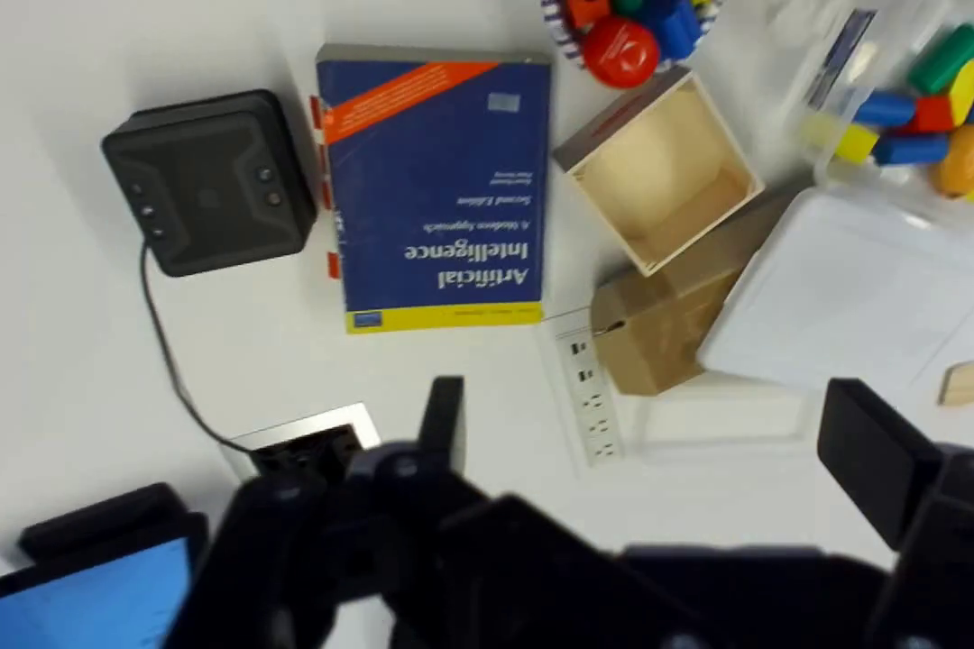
Determine the physical width of the blue book. No need to be exact. -> 19 cm.
Which one's further back, the blue book or the power strip? -> The power strip.
Measure the straight-line distance from the power strip at (592, 397) to the blue book at (440, 195). No need to be exact. -> 31 cm.
